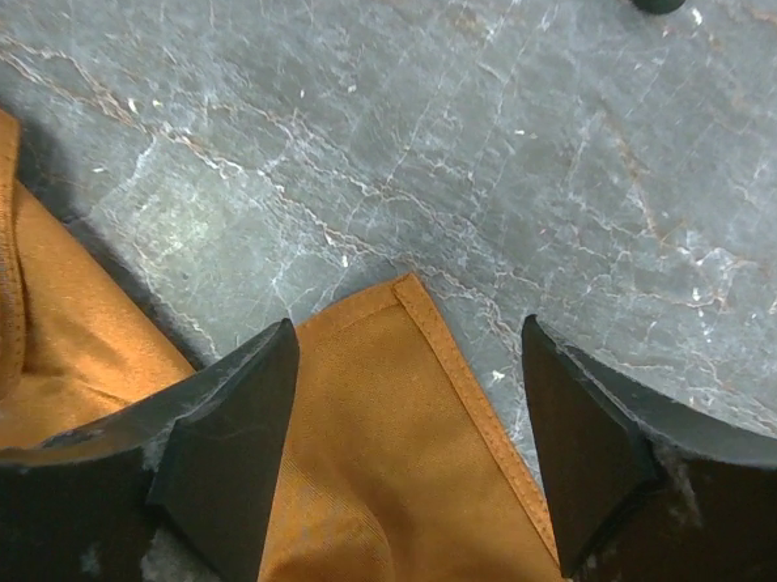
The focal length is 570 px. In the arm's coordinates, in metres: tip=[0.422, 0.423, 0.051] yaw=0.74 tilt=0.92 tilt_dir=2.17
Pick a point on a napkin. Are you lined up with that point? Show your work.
Napkin: pixel (399, 399)
Going straight down, the gripper lands at: (389, 323)
Offset right in the image ≈ 0.003 m
Offset up in the image ≈ -0.025 m
Image right, in the arm's axes = (cos(yaw), sin(yaw)) = (cos(0.74), sin(0.74)) = (0.738, 0.674)
Image up, in the arm's axes = (-sin(yaw), cos(yaw)) = (-0.674, 0.738)
Move = offset right * image right + offset up * image up = 0.003 * (0.738, 0.674) + (-0.025) * (-0.674, 0.738) = (0.019, -0.016) m
New position = tip + move = (0.422, 0.423) + (0.019, -0.016) = (0.441, 0.407) m
Distance to move = sqrt(0.019^2 + (-0.016)^2) = 0.025 m
Lined up (within 0.02 m)? 0.025 >= 0.02, so no
